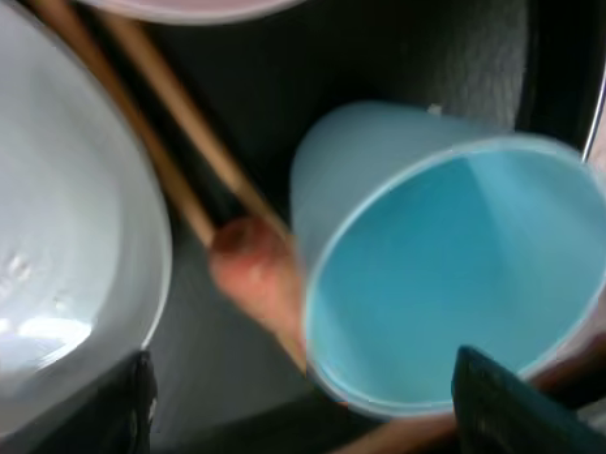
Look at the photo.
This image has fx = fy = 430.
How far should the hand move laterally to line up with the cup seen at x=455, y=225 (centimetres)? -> right 5.2cm
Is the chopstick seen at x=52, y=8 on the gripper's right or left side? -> left
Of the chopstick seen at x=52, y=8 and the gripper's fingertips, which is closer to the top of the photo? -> the chopstick seen at x=52, y=8
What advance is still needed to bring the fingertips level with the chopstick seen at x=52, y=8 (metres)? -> 0.070m
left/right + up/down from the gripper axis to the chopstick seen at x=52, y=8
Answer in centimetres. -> left 7.6cm and up 7.4cm
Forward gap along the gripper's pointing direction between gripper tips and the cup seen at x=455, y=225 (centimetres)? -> 6.1cm
